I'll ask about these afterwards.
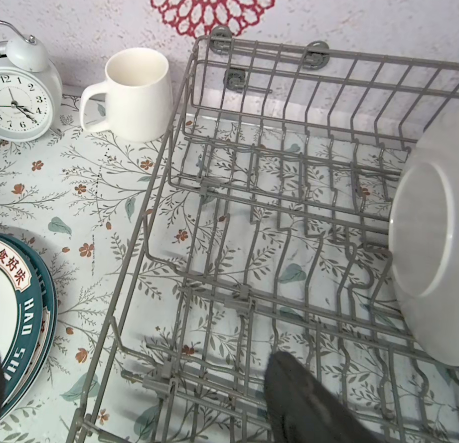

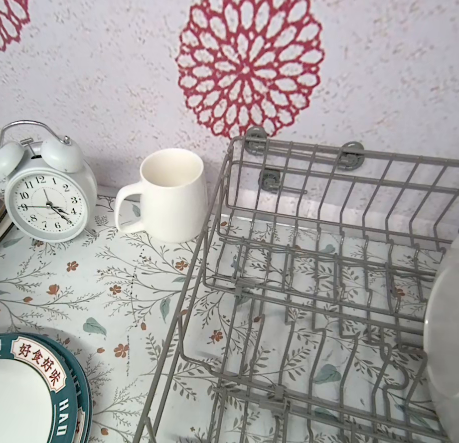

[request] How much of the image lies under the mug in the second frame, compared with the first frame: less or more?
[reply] less
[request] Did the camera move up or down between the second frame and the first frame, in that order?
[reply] down
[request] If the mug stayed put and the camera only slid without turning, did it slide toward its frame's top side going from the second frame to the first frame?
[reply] no
